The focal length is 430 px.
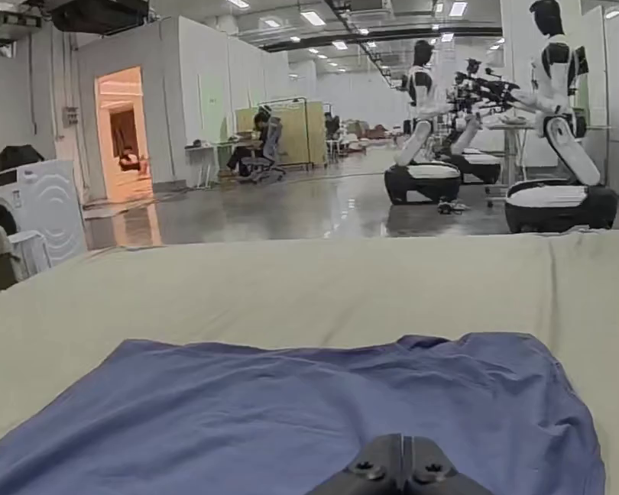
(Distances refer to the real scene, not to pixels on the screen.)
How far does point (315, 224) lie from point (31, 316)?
3.14 metres

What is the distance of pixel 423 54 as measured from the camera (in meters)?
3.81

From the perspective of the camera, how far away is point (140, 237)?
14.609 feet

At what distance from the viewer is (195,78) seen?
749.5 centimetres

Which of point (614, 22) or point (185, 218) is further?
point (185, 218)

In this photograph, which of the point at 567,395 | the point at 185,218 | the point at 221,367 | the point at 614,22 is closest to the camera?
the point at 567,395

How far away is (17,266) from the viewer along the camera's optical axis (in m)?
1.99

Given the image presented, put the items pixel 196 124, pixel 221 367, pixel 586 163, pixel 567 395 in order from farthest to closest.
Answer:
pixel 196 124 → pixel 586 163 → pixel 221 367 → pixel 567 395

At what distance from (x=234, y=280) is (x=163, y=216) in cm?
498.0

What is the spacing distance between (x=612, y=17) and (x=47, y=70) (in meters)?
8.41

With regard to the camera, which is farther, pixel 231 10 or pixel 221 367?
pixel 231 10

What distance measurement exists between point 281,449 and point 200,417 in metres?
0.11

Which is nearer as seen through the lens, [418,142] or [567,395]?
[567,395]

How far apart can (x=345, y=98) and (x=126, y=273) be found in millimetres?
7594

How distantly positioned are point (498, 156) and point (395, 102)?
342.0cm

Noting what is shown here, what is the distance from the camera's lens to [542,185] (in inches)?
97.74

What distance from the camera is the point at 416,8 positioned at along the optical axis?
313.15 inches

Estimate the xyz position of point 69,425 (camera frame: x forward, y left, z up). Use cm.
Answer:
(45.2, 29.6, -20.4)

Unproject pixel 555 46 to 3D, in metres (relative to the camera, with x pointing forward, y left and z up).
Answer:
(2.051, -1.358, 1.190)

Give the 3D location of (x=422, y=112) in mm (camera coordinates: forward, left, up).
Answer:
(3774, -1000, 1249)

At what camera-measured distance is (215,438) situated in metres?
0.42

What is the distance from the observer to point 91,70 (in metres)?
7.39

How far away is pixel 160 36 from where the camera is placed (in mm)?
6989
